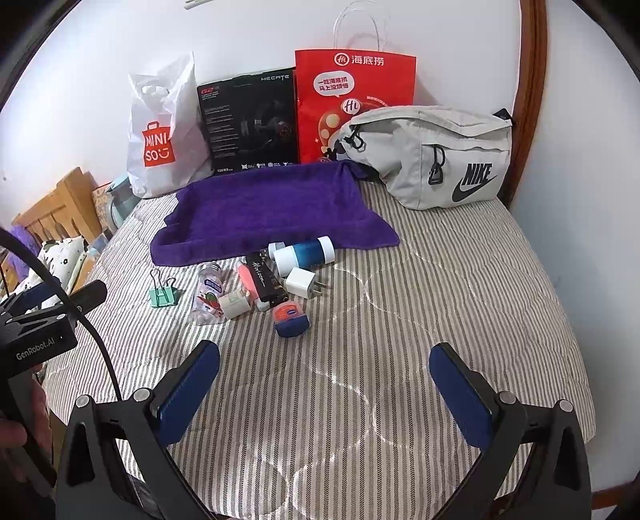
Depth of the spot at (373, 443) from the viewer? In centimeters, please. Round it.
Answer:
Approx. 19 cm.
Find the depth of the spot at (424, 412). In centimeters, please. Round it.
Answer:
Approx. 20 cm.
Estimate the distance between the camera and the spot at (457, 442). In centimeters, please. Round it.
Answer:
Approx. 17 cm.
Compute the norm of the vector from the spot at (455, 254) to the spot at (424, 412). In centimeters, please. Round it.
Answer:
Approx. 24 cm.
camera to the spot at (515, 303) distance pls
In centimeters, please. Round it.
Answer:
Approx. 28 cm.
